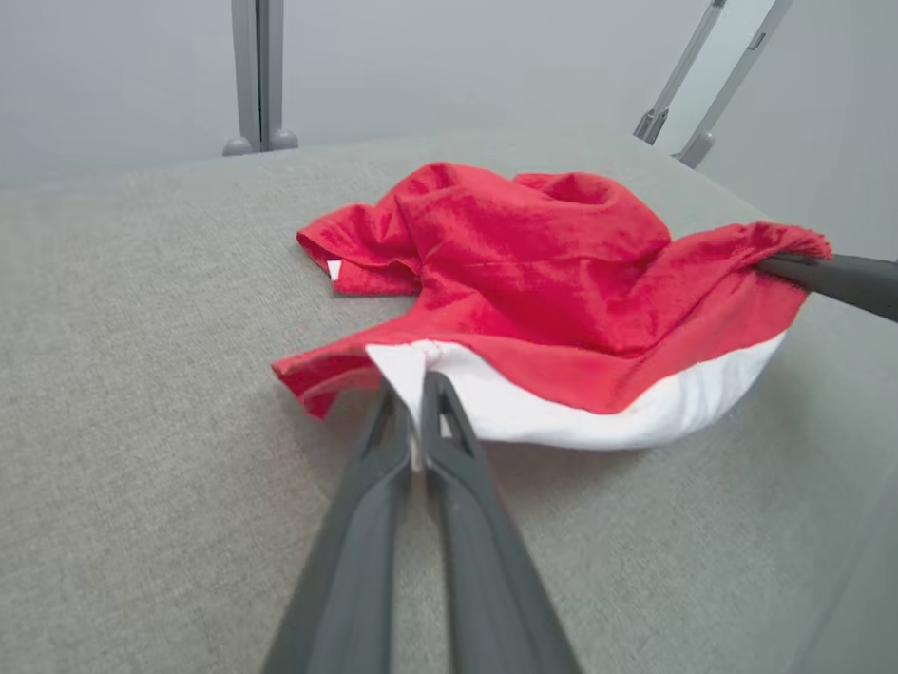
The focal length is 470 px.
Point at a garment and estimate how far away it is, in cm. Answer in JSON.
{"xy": [597, 328], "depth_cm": 23.5}
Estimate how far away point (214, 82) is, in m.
0.57
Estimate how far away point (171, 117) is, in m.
0.57
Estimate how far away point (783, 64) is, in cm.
88.8
